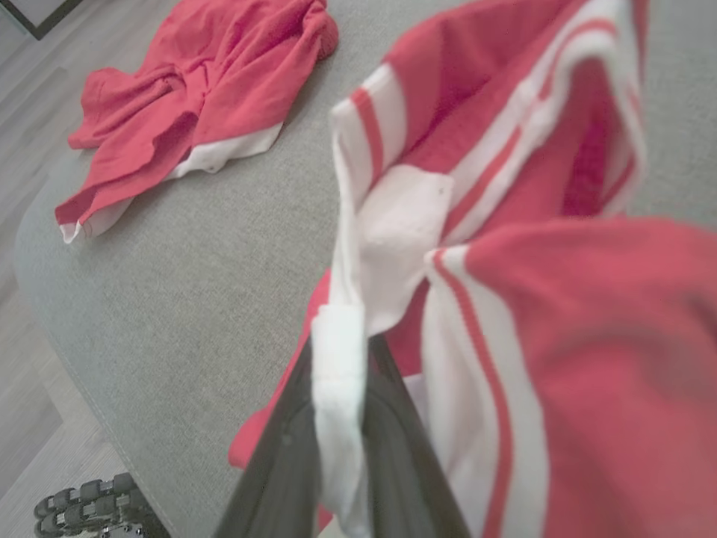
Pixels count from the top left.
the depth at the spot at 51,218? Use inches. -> 12.9 in
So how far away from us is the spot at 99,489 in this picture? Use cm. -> 38.5 cm
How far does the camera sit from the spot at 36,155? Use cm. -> 119.7 cm
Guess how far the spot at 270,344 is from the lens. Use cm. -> 19.6 cm
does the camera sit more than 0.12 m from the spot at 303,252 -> yes
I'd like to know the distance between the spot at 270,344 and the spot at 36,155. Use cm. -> 151.3 cm
